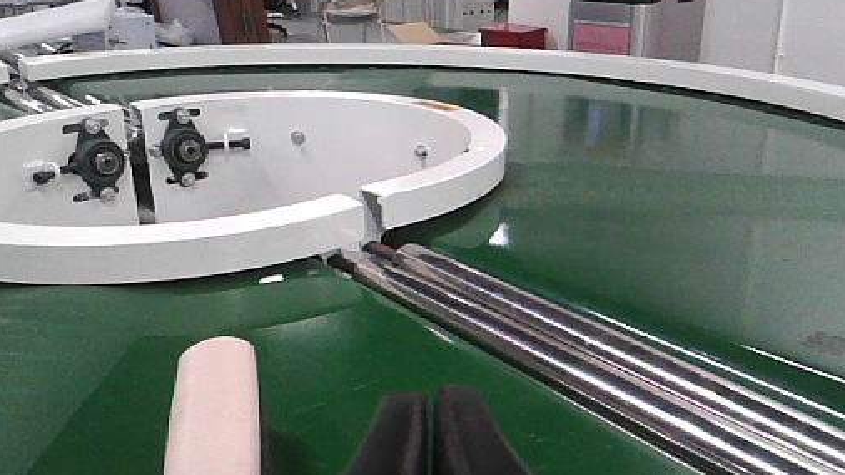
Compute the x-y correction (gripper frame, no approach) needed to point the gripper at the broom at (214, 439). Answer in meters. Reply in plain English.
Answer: To center the broom at (214, 439) on the tool axis, the gripper moves 0.082 meters to the left and 0.122 meters down.
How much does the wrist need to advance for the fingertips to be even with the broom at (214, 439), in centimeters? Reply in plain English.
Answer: The approach depth from the fingertips to the broom at (214, 439) is about 18.3 centimeters.
